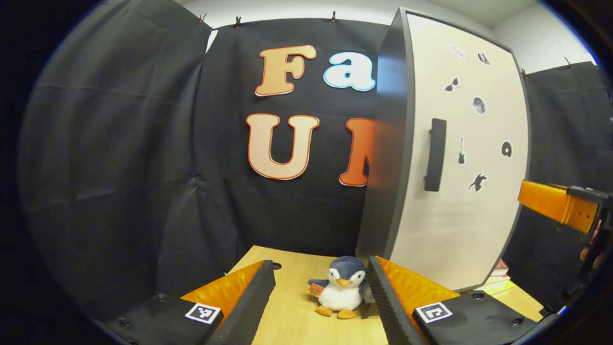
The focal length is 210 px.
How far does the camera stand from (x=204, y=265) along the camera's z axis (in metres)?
0.81

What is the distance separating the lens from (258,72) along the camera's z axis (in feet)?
2.72

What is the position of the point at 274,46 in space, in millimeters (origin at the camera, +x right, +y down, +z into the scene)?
(-175, -712, 813)

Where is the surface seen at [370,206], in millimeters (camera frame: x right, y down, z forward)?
(188, 116, 570)

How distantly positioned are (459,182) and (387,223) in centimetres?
17.6

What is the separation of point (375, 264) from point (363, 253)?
1.573 feet

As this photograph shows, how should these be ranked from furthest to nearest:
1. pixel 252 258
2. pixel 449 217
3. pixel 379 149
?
pixel 252 258, pixel 379 149, pixel 449 217

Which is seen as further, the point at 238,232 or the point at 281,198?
the point at 238,232

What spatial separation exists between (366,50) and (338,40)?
0.15 metres

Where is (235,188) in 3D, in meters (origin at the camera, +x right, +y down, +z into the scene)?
(-0.329, 0.083, 0.895)

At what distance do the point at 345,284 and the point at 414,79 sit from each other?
54.6 centimetres

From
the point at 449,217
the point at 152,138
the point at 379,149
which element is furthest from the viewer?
the point at 152,138

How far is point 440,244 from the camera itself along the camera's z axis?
329 mm

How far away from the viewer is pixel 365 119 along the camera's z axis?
762mm

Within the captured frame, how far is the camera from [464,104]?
0.29 meters

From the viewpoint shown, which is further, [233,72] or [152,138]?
[233,72]

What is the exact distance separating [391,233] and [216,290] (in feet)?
1.13

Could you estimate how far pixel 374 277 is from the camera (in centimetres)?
11.7

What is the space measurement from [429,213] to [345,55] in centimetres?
84.0

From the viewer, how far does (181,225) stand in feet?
2.42

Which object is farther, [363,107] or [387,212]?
[363,107]

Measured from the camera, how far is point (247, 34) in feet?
2.69

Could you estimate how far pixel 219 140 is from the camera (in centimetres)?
86.5
